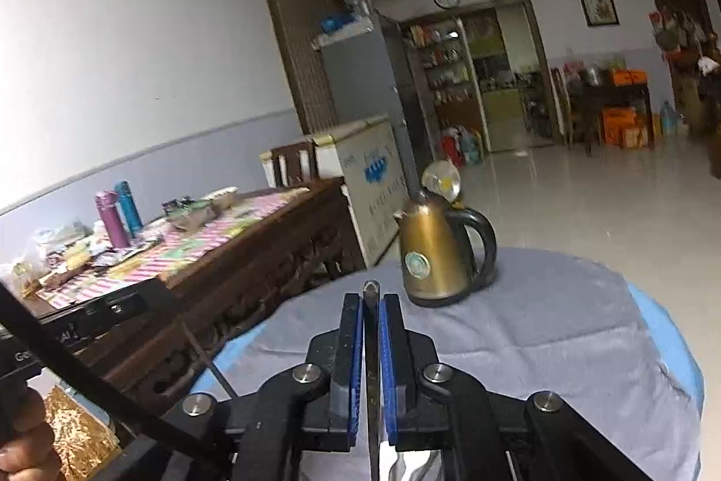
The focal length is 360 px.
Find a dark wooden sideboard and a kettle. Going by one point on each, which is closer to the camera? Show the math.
Dark wooden sideboard: pixel (240, 281), depth ~ 77.9 cm
Kettle: pixel (439, 263), depth ~ 67.3 cm
Comparison: 67.3 < 77.9
Closer: kettle
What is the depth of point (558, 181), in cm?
284.3
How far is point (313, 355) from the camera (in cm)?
9.2
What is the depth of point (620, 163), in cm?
282.5
